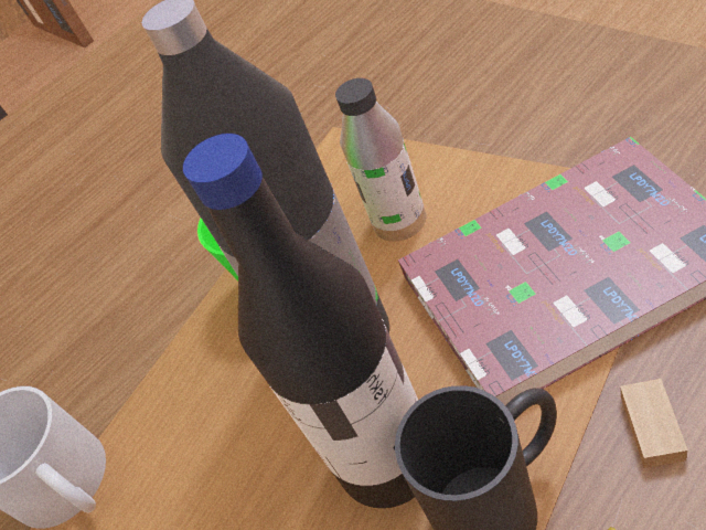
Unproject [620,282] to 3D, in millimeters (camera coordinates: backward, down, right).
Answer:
(-552, 13, 199)

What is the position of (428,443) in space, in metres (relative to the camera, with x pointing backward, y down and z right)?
(-0.467, 0.112, 0.047)

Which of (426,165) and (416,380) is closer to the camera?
(416,380)

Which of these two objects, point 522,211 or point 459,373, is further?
point 522,211

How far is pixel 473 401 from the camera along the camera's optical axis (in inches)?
17.40

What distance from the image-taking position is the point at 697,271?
54.0 cm

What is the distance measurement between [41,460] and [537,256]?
0.403m

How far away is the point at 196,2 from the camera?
42.58 inches

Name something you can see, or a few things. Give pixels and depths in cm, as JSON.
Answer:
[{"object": "mug", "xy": [12, 443], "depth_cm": 61.8}, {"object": "bottle", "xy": [378, 162], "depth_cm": 60.4}, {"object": "book", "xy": [576, 269], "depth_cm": 57.0}]

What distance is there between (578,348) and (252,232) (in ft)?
0.947

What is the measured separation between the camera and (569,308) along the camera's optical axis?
551mm

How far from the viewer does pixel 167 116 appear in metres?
0.430

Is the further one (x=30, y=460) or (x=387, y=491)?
(x=30, y=460)

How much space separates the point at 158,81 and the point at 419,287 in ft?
1.790

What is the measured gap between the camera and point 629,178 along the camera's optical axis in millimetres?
612

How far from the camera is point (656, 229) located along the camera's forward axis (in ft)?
1.880

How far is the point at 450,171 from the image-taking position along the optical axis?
0.713m

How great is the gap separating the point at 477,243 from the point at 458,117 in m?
0.198
